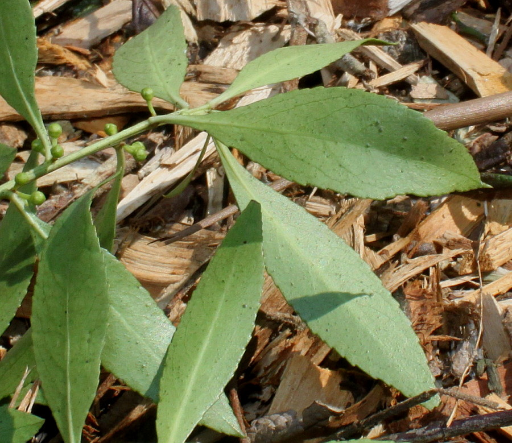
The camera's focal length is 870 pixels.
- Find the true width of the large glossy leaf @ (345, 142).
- 2.0 centimeters.
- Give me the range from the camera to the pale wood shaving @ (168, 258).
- 22.8 centimeters.
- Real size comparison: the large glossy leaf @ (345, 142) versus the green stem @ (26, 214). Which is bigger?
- The large glossy leaf.
